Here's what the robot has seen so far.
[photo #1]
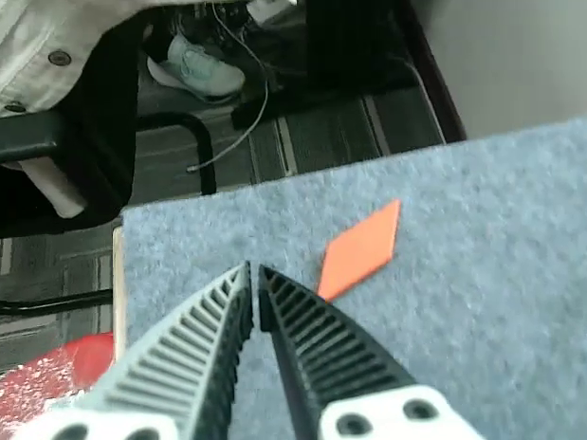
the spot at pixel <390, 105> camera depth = 129.1 cm
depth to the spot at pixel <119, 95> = 69.7 cm
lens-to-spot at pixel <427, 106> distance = 129.1 cm
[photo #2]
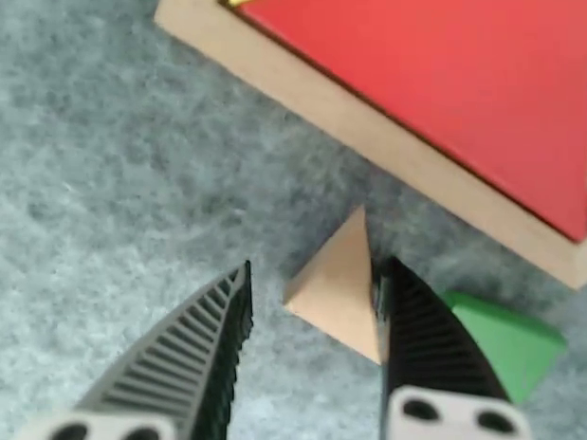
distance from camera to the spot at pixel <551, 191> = 11.6 cm
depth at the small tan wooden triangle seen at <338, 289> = 12.4 cm
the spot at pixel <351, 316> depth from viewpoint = 12.8 cm
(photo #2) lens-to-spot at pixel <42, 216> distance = 12.5 cm
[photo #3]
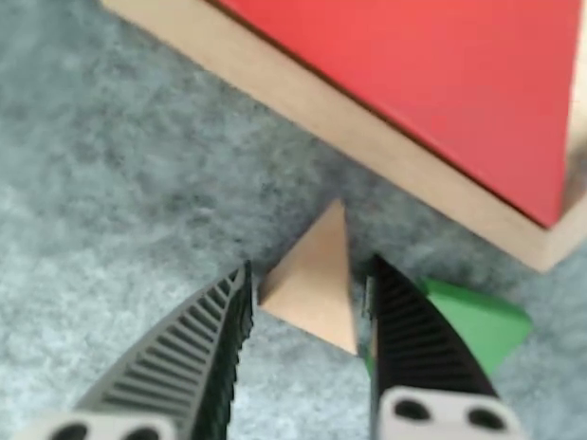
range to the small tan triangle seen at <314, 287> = 12.2 cm
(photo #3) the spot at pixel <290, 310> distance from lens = 12.4 cm
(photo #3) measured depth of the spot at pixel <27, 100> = 9.6 cm
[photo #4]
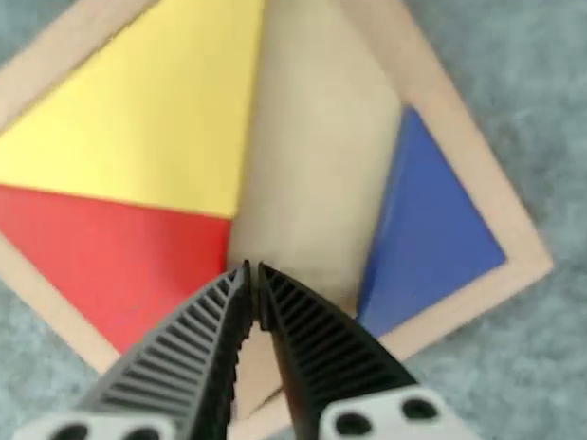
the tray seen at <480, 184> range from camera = 9.0 cm
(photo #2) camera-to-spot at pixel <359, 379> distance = 14.4 cm
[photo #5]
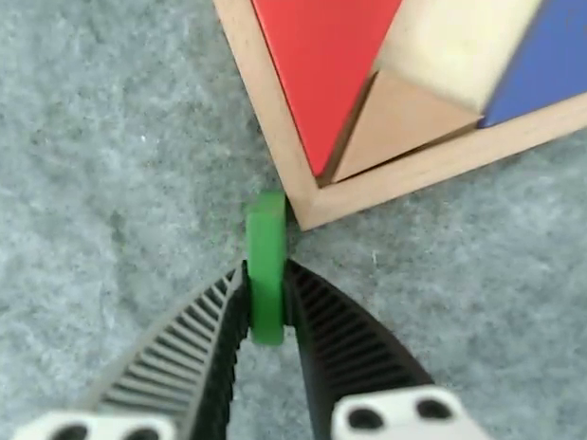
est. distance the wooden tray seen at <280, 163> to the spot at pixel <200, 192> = 2.8 cm
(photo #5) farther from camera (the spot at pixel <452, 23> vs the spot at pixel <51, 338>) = the spot at pixel <51, 338>
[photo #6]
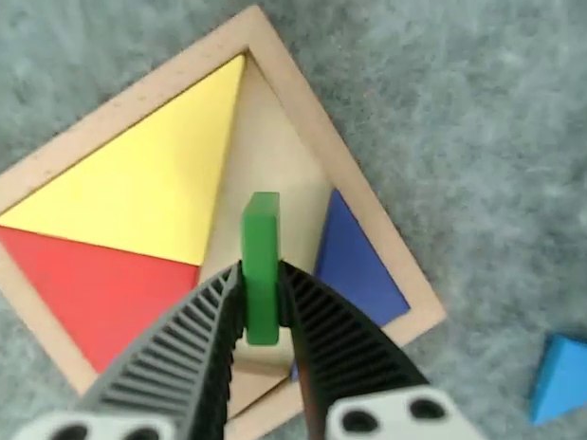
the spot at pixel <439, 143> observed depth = 11.9 cm
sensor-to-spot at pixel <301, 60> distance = 11.2 cm
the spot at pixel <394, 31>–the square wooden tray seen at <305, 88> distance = 2.7 cm
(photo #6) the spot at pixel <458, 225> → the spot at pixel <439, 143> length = 2.4 cm
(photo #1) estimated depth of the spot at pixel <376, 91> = 130.1 cm
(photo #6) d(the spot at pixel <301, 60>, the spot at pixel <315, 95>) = 1.0 cm
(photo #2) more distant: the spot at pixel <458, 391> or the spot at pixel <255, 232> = the spot at pixel <255, 232>
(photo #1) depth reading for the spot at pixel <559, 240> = 30.5 cm
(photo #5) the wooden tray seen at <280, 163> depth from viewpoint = 13.1 cm
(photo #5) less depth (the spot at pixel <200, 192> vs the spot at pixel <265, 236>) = the spot at pixel <265, 236>
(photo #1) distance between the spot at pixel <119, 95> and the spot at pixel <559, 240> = 64.8 cm
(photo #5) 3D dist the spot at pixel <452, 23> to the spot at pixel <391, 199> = 5.4 cm
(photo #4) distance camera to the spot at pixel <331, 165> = 8.9 cm
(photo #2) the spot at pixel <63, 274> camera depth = 13.3 cm
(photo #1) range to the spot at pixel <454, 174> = 31.7 cm
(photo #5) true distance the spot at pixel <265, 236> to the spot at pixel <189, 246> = 3.9 cm
